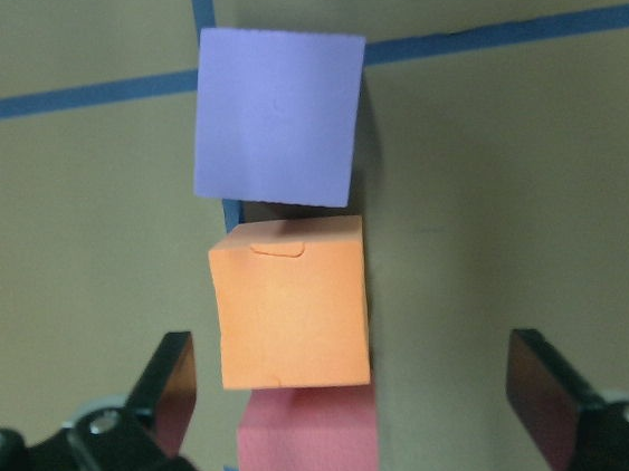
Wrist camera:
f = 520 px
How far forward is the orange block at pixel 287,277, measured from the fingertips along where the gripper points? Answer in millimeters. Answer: Around 37mm
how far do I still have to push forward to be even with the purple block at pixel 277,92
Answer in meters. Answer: Around 0.034m
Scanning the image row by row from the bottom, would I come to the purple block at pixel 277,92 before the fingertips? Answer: No
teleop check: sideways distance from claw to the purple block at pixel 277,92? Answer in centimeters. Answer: Left: 2.4cm
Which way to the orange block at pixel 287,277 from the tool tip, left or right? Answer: Left
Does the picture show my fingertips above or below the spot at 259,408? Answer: Above
